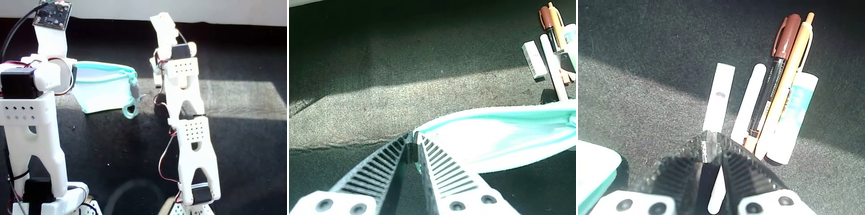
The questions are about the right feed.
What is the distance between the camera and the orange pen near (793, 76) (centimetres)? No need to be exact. About 19 centimeters.
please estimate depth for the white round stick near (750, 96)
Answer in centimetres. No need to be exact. About 19 centimeters.
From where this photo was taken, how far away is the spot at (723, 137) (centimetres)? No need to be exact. About 13 centimeters.
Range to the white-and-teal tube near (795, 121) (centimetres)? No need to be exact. About 18 centimeters.
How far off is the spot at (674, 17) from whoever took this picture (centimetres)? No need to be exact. About 19 centimeters.
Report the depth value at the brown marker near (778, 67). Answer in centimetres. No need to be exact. About 19 centimeters.
